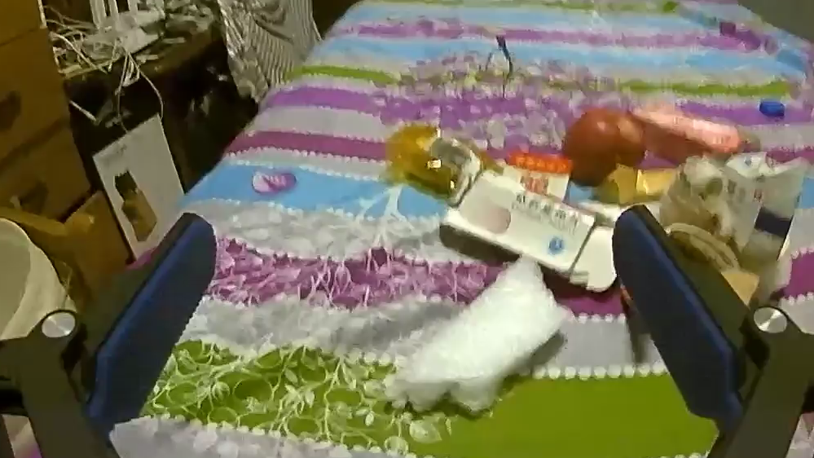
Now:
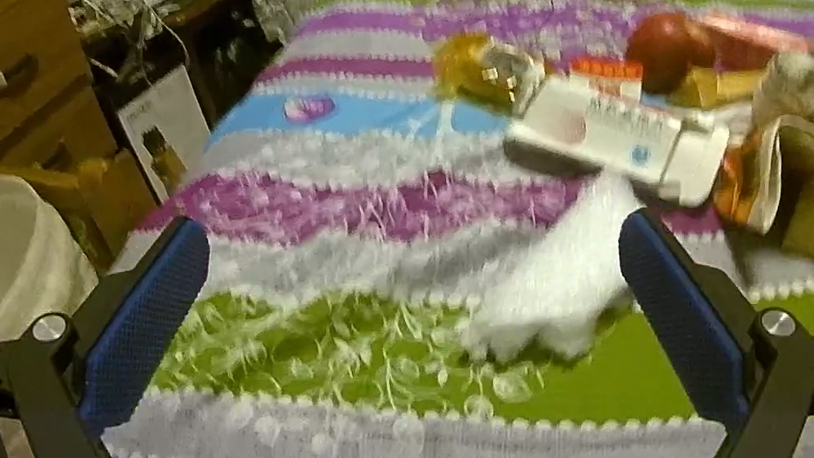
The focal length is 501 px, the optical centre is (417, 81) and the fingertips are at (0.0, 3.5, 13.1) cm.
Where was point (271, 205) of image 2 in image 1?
[237, 269]
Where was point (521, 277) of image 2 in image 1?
[441, 344]
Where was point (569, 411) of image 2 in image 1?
[469, 453]
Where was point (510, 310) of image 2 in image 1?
[428, 370]
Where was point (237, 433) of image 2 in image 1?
[203, 453]
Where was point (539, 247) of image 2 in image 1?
[458, 320]
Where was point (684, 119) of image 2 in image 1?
[598, 216]
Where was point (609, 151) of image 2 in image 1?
[528, 242]
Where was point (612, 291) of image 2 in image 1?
[515, 359]
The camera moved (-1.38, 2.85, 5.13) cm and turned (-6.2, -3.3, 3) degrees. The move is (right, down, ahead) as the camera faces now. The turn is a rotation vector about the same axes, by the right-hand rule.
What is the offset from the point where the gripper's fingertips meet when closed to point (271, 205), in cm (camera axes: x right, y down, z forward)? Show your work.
In image 1: (237, 269)
Lens distortion: too large to triangulate
Depth by eye ≈ 29.7 cm
Right of the camera ≈ -9.1 cm
Down from the camera ≈ 7.7 cm
Offset = (right, down, depth) - fingertips = (-9.1, 7.7, 29.7) - (0.0, 3.5, 13.1) = (-9.1, 4.2, 16.6) cm
Would closing now pinch that exact spot? no
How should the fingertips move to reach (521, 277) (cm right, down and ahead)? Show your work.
In image 1: (441, 344)
Lens distortion: too large to triangulate
Depth by eye ≈ 21.0 cm
Right of the camera ≈ 4.7 cm
Down from the camera ≈ 8.8 cm
Offset = (right, down, depth) - fingertips = (4.7, 8.8, 21.0) - (0.0, 3.5, 13.1) = (4.7, 5.3, 7.9) cm
Would closing now pinch that exact spot? no
